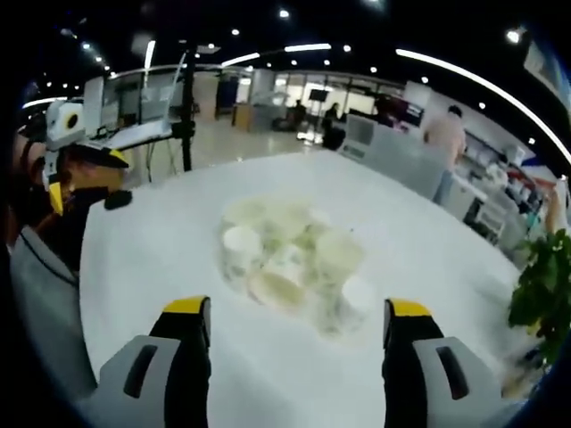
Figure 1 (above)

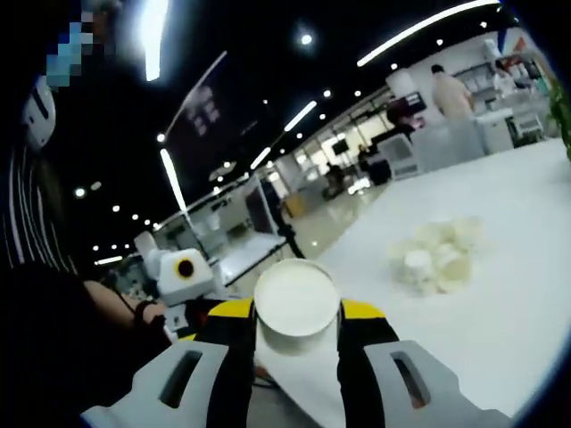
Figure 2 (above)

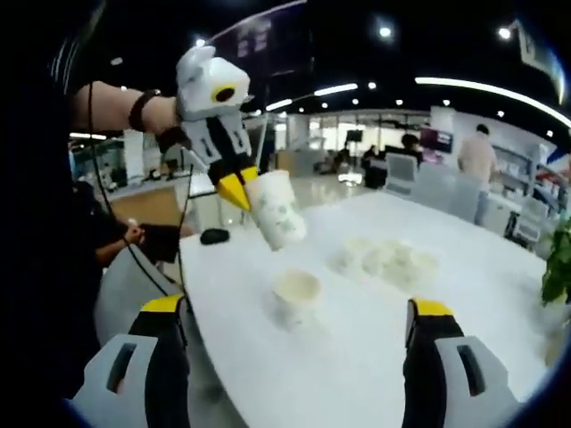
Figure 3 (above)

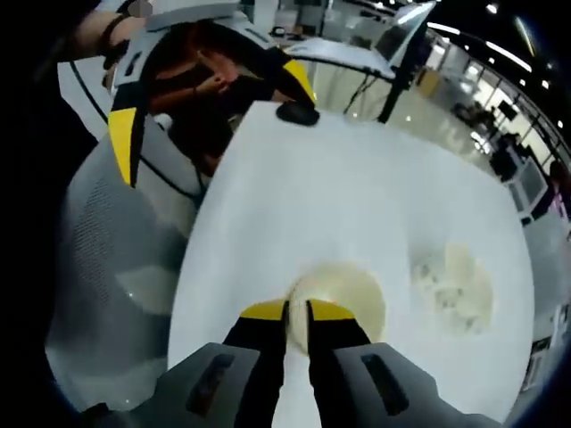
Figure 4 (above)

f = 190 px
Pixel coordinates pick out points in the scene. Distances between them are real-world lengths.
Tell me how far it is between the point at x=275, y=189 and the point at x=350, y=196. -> around 12.1 cm
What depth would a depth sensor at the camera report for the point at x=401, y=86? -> around 41.6 cm
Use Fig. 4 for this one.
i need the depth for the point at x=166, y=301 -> around 19.2 cm
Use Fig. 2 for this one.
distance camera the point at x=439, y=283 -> around 26.3 cm
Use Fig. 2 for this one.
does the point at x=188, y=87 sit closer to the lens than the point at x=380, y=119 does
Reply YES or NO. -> YES
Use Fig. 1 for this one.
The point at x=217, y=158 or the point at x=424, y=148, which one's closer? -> the point at x=424, y=148
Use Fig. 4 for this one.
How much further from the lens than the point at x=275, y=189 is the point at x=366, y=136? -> around 10.5 cm
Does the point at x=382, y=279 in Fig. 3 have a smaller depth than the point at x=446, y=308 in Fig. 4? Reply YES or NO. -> NO
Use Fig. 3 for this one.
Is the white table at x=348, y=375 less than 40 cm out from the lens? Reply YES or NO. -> YES
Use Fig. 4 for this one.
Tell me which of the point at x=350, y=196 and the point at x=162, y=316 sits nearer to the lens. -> the point at x=162, y=316
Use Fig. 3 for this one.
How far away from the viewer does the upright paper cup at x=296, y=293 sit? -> around 25.3 cm
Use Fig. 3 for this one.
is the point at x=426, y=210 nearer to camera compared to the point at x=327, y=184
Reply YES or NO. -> YES
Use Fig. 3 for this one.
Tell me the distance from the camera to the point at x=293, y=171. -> around 567.9 cm
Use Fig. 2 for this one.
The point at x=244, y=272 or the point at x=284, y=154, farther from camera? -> the point at x=284, y=154
